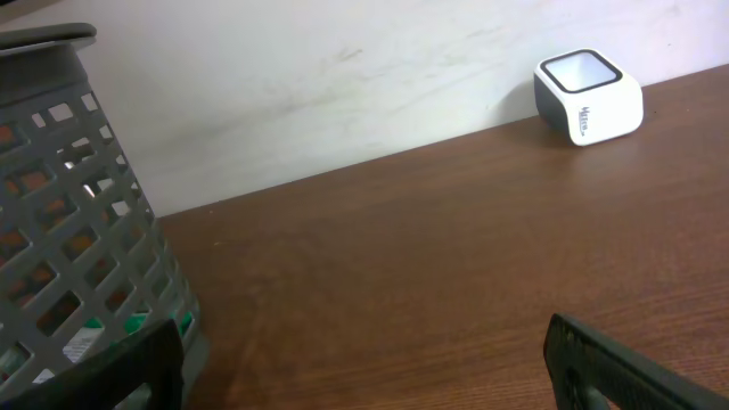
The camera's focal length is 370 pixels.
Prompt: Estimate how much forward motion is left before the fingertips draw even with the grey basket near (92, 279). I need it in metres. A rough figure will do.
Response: 0.13 metres

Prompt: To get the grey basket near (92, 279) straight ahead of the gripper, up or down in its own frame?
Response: down

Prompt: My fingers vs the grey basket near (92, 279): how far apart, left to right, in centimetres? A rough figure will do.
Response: 18 centimetres to the left

